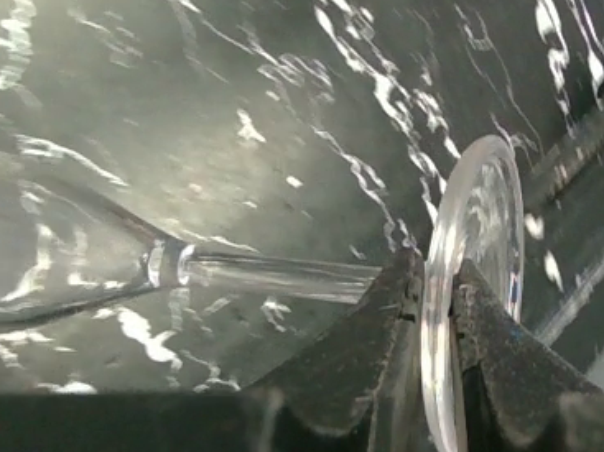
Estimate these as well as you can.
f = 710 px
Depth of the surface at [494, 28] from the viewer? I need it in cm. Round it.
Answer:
I'd estimate 42 cm.
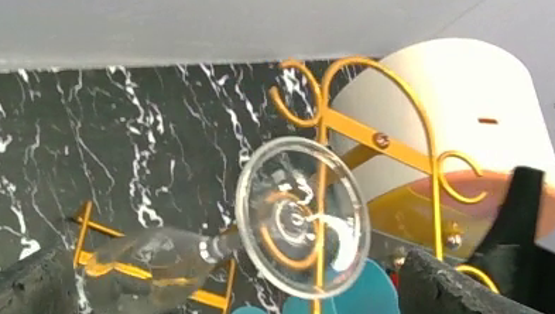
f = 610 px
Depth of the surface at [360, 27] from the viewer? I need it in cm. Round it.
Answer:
I'd estimate 87 cm.
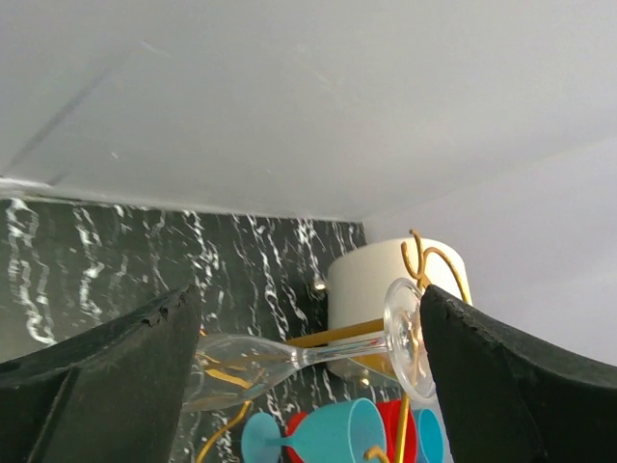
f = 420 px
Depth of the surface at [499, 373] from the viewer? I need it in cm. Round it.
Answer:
I'd estimate 8 cm.
